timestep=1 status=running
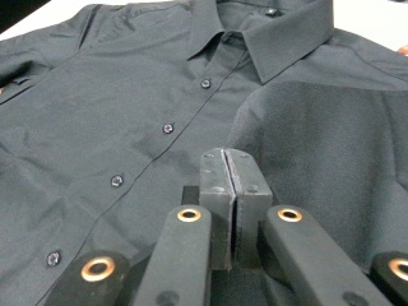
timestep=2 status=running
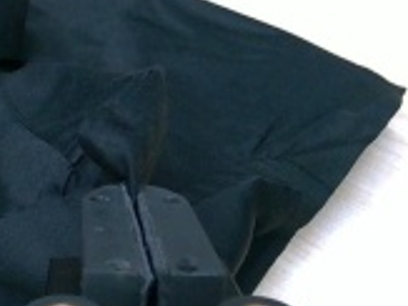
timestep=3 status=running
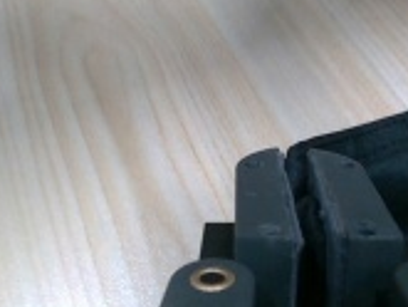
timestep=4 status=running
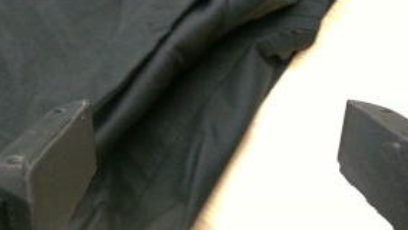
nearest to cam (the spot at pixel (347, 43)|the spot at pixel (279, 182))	the spot at pixel (279, 182)
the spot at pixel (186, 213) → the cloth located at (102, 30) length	0.10 meters
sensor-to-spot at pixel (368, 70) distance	0.18 meters
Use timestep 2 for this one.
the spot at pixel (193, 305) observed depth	0.08 meters
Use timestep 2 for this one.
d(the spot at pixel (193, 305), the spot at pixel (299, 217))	0.18 meters
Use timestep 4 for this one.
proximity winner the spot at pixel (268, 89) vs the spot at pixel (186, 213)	the spot at pixel (186, 213)
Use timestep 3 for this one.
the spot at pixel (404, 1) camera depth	0.16 meters
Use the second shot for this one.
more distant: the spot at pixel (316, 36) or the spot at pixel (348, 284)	the spot at pixel (316, 36)
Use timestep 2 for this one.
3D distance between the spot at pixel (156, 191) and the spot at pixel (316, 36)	0.22 meters
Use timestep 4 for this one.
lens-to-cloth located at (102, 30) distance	0.16 meters
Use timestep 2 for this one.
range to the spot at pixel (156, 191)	0.12 meters
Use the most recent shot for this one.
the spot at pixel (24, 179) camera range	0.06 meters
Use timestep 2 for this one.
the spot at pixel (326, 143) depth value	0.28 meters
